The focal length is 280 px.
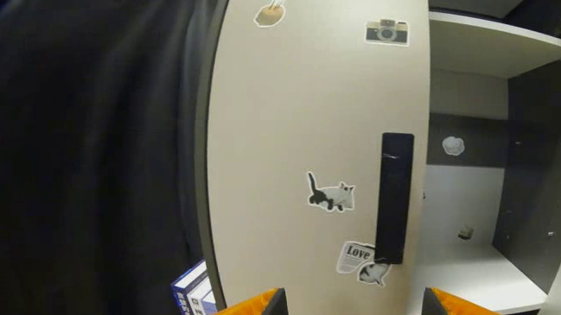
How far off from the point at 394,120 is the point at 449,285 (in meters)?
0.344

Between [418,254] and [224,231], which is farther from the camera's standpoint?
[418,254]

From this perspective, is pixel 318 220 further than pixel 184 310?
No

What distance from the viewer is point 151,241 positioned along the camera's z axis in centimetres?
74.6

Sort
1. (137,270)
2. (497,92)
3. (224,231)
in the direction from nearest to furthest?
(224,231) < (497,92) < (137,270)

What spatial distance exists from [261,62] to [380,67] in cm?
13.4

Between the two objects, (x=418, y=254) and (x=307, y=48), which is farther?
(x=418, y=254)

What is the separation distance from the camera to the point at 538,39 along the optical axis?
22.0cm

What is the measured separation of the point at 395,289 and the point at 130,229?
0.693 meters

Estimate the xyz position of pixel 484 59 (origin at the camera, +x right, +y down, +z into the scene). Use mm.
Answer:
(347, -212, 366)

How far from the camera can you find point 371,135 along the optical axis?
27.1 cm

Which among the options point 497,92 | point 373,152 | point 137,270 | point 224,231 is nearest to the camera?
point 373,152

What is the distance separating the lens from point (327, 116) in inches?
11.20

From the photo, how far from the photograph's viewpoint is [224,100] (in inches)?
12.64

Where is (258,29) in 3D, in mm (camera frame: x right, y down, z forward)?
(-36, -174, 304)

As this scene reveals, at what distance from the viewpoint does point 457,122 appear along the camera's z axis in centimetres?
48.7

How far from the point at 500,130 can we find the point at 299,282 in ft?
1.755

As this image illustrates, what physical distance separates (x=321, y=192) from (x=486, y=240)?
49.3 cm

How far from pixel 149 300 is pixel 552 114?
1.113m

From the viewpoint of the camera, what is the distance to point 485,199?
47.8 centimetres

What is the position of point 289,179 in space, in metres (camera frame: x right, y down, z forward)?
(0.009, 0.027, 0.303)

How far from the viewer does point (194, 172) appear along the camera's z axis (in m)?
0.338

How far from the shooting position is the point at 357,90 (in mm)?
273
